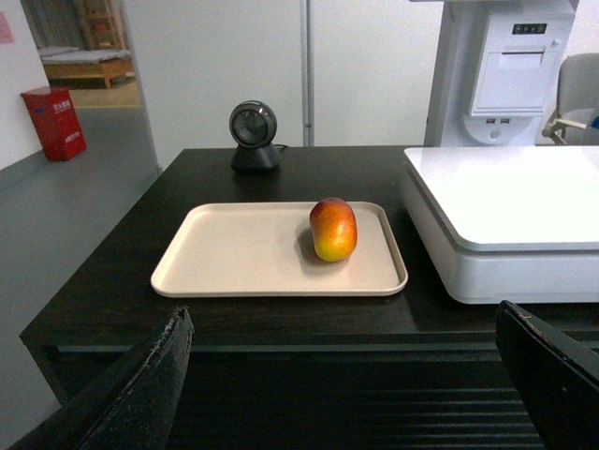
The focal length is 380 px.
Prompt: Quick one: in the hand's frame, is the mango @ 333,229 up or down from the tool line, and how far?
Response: 16.1 cm down

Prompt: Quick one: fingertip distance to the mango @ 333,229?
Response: ~36.2 cm

